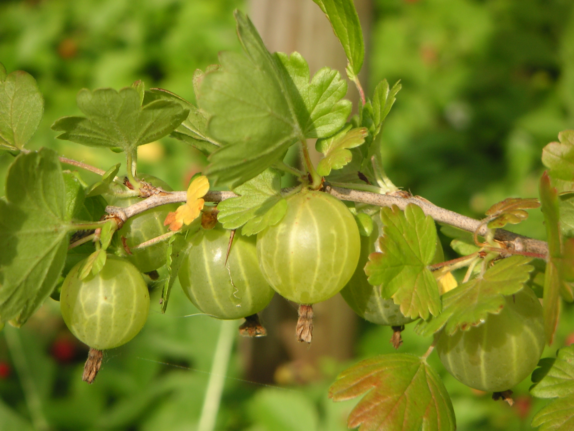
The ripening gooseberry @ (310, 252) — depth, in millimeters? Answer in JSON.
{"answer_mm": 122}
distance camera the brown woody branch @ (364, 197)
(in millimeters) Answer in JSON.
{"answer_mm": 135}
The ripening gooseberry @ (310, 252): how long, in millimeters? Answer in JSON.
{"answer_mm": 26}
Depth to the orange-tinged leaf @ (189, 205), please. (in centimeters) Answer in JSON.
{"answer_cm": 13.0}
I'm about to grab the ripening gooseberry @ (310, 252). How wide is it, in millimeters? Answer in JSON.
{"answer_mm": 18}
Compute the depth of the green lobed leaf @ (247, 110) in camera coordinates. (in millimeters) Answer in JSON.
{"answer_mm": 116}
